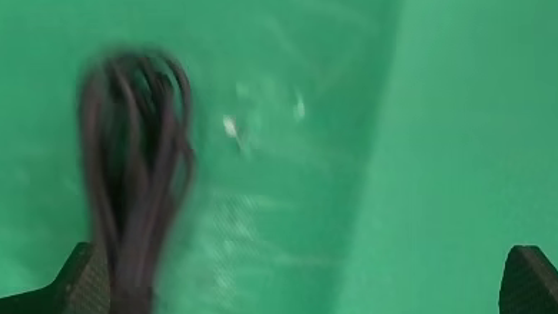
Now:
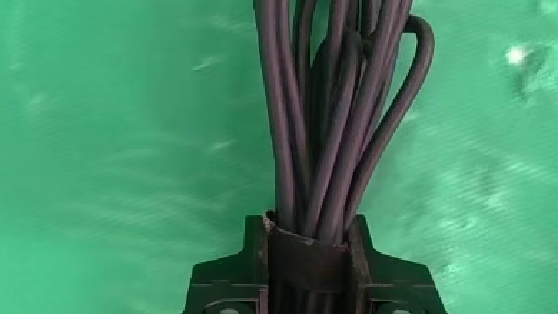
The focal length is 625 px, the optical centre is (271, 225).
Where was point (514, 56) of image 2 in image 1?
[228, 127]
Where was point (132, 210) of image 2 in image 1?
out of view
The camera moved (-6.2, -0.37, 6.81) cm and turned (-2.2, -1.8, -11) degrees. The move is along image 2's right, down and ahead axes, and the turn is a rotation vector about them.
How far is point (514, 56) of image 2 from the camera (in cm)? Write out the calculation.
Match in image 1: (228, 127)
Lens distortion: small
Corrected for the turn = (228, 127) rotated by (2.2, 1.8, 11) degrees = (269, 98)
Disparity in x = 269 − 514 = -245 px
Pixels from centre = 269 − 271 = -2 px
Depth = (focal length × move right − pixels from centre × move ahead) / disparity = (625 × (-6.2) − (-2) × 6.81) / (-245) = (-3875 − (-13.62)) / (-245) = -3861.38 / (-245) = 15.8 cm
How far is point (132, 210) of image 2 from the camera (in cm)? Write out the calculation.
Match in image 1: out of view, so can't triangulate
Depth by eye ≈ 16.4 cm
